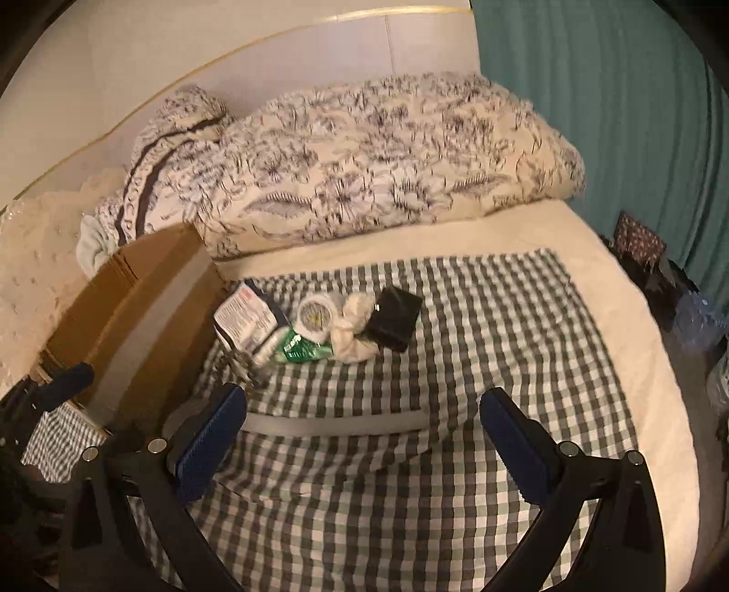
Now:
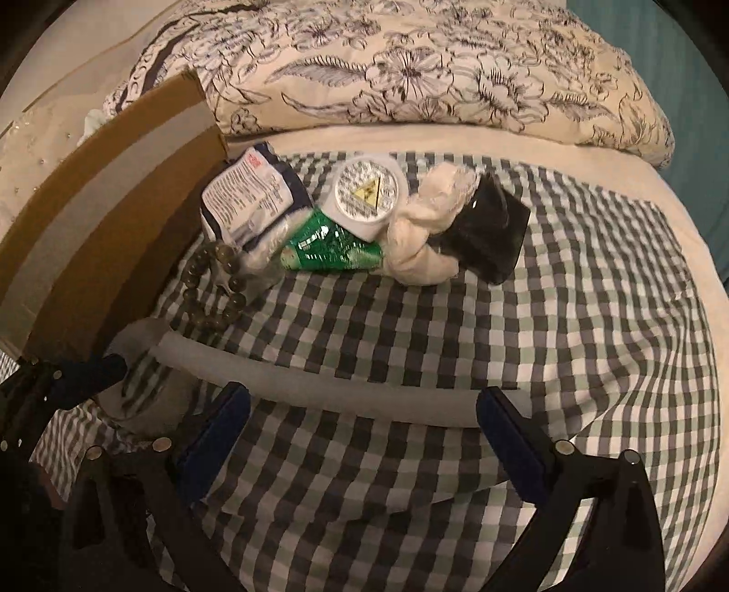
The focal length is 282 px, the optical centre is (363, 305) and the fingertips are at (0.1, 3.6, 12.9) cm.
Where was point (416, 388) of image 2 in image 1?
[357, 416]
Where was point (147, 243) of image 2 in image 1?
[184, 351]
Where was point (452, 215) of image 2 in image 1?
[363, 322]
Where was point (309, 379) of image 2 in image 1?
[301, 422]
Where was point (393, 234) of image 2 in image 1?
[333, 338]
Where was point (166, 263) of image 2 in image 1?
[197, 363]
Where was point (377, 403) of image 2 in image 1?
[338, 428]
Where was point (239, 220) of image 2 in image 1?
[244, 334]
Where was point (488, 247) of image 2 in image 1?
[394, 331]
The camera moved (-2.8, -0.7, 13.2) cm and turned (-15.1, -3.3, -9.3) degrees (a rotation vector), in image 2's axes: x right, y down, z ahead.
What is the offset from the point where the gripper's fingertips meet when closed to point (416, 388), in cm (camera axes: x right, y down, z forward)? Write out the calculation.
Match in image 1: (357, 416)
Lens distortion: small
Corrected for the turn = (357, 416) rotated by (15.1, 3.3, 9.3) degrees = (362, 336)
Parallax in x = 362 - 416 = -54 px
Pixels from centre = 362 - 363 = -1 px
Depth = (focal length * move right - pixels from centre * move ahead) / parallax = (282 * (-2.8) - (-1) * 13.2) / (-54) = (-789.6 - (-13.2)) / (-54) = -776.4 / (-54) = 14.4 cm
Right of the camera ≈ 2.8 cm
Down from the camera ≈ 4.4 cm
Offset = (right, down, depth) - fingertips = (2.8, 4.4, 14.4) - (0.1, 3.6, 12.9) = (2.7, 0.8, 1.5) cm
Would the fingertips close on that exact spot? maybe
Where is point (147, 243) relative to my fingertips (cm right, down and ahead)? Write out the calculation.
Match in image 1: (184, 351)
Lens distortion: too large to triangulate
Depth by eye ≈ 17.0 cm
Right of the camera ≈ -17.1 cm
Down from the camera ≈ -4.9 cm
Offset = (right, down, depth) - fingertips = (-17.1, -4.9, 17.0) - (0.1, 3.6, 12.9) = (-17.2, -8.5, 4.1) cm
Would the fingertips close on that exact spot? no
